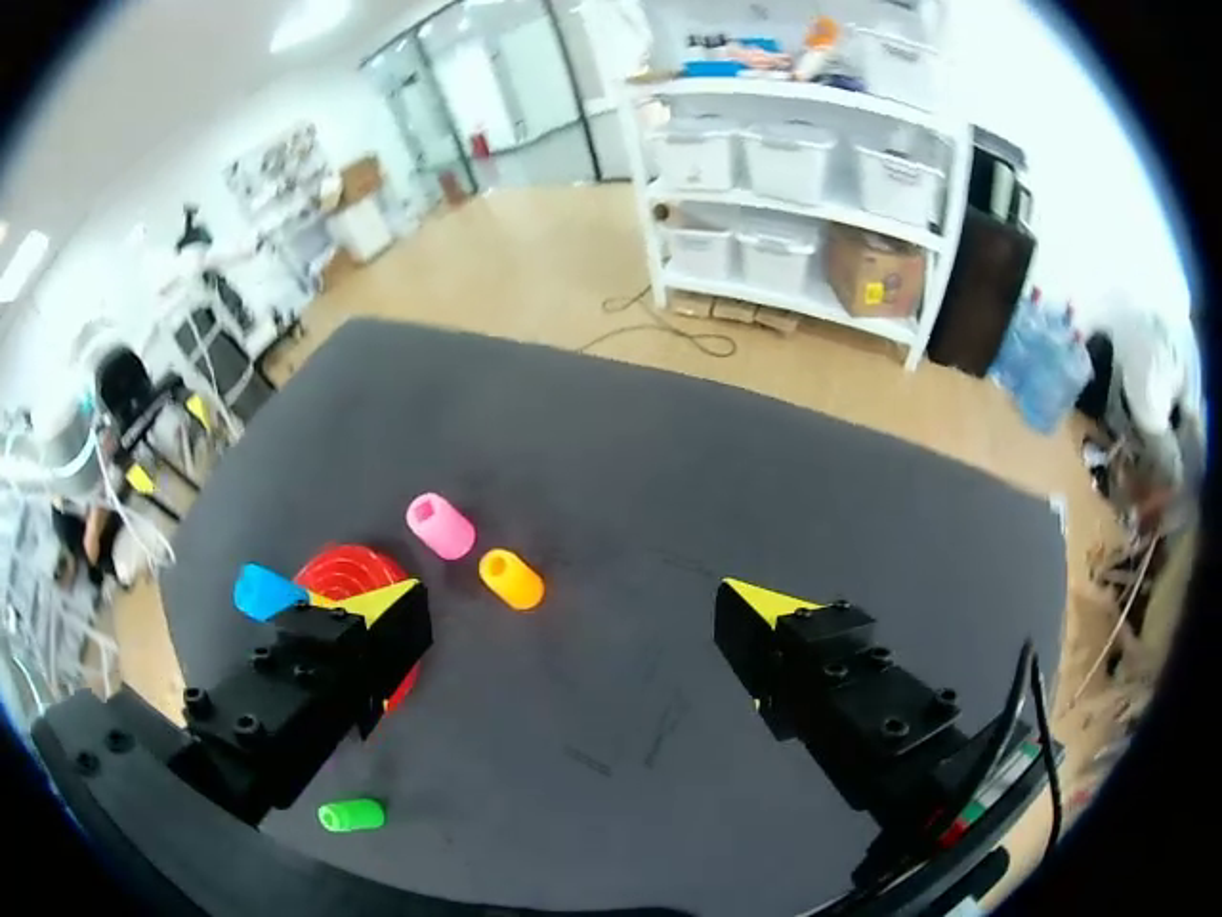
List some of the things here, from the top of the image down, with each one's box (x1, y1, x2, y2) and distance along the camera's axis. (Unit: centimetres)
white plastic bin: [655, 117, 737, 191], 98.8 cm
white plastic bin: [743, 122, 836, 204], 84.5 cm
cardboard box: [340, 155, 384, 208], 274.4 cm
white shelf: [647, 180, 945, 252], 90.6 cm
cardboard box: [825, 225, 926, 317], 100.4 cm
white plastic bin: [666, 227, 733, 279], 136.3 cm
white plastic bin: [737, 231, 817, 296], 121.1 cm
cardboard box: [321, 246, 361, 292], 317.4 cm
white shelf: [664, 269, 918, 346], 123.4 cm
cardboard box: [668, 292, 712, 319], 155.3 cm
cardboard box: [712, 298, 758, 323], 144.6 cm
cardboard box: [754, 306, 800, 336], 134.9 cm
pink cylinder: [405, 493, 475, 560], 30.6 cm
red round plate: [294, 544, 418, 709], 31.4 cm
orange cylinder: [479, 548, 544, 611], 26.7 cm

